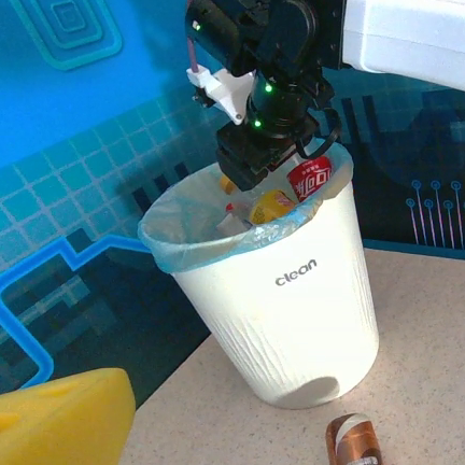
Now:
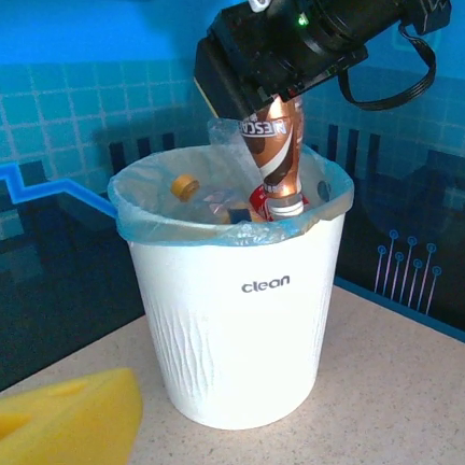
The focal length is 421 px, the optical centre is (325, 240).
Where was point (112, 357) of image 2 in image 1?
[199, 373]
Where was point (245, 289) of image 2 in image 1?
[279, 282]
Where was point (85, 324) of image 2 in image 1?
[168, 352]
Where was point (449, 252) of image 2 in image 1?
out of view
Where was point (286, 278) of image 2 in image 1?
[312, 261]
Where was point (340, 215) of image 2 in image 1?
[344, 189]
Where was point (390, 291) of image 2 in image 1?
[431, 238]
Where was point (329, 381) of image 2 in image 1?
[394, 340]
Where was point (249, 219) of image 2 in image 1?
[260, 221]
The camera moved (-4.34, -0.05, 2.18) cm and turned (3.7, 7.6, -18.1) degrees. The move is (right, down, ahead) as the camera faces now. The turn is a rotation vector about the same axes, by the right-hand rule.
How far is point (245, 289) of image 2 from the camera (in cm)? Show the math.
In image 1: (279, 282)
Lens distortion: small
Without the rotation = (279, 282) rotated by (-3.7, -7.6, 18.1) degrees = (206, 285)
Disparity in x = 206 - 245 = -39 px
Pixels from centre = 206 - 325 = -119 px
Depth = (focal length * move right - pixels from centre * move ahead) / disparity = (421 * (-4.34) - (-119) * 2.18) / (-39) = (-1827.14 - (-259.42)) / (-39) = -1567.72 / (-39) = 40.2 cm
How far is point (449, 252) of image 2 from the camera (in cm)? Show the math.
In image 1: out of view, so can't triangulate
Estimated depth: about 71.1 cm
